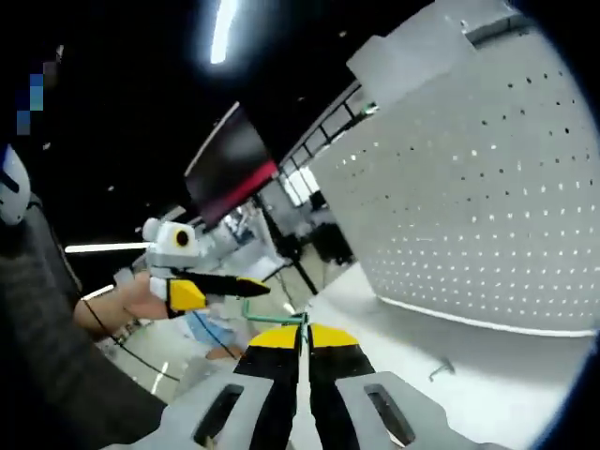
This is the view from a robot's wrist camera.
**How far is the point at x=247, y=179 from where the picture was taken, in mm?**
~735 mm.

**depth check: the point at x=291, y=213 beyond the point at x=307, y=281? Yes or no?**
Yes.

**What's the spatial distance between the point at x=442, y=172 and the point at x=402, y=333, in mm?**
~304 mm.

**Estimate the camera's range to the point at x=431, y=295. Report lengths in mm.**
~297 mm.

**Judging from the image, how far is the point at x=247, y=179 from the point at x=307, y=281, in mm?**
~604 mm.

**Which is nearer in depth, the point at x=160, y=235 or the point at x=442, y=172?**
The point at x=442, y=172.

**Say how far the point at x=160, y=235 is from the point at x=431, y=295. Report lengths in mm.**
~451 mm.

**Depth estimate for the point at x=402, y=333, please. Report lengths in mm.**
~321 mm.

